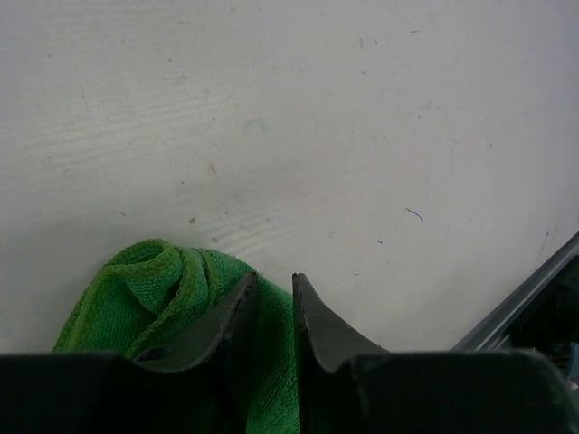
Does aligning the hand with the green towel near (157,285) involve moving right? Nope.
